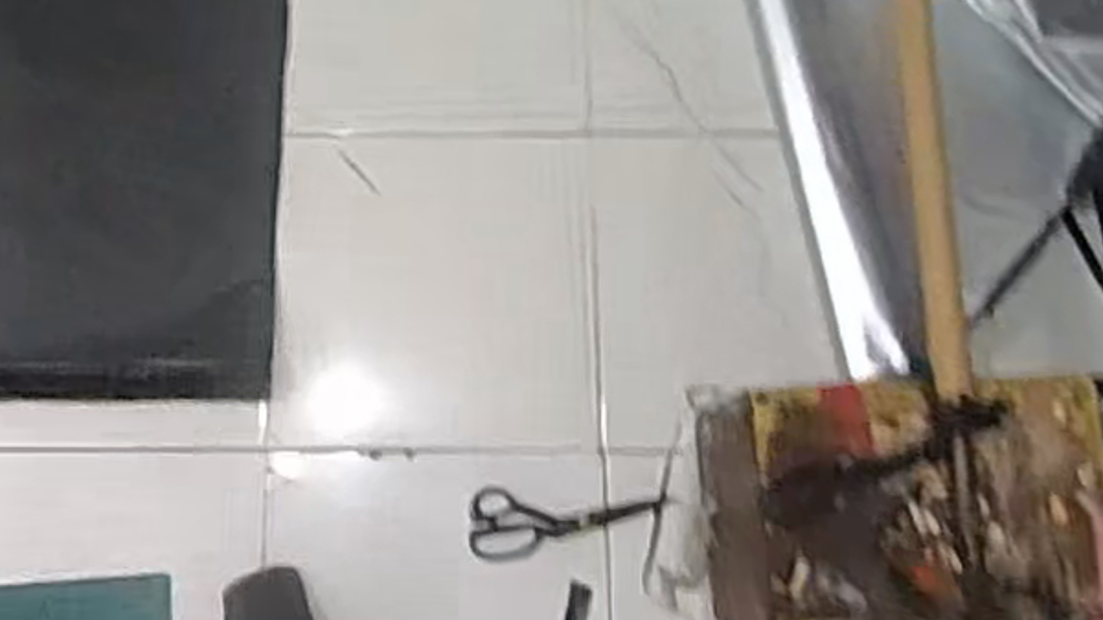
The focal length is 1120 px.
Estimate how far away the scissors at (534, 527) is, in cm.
130.2
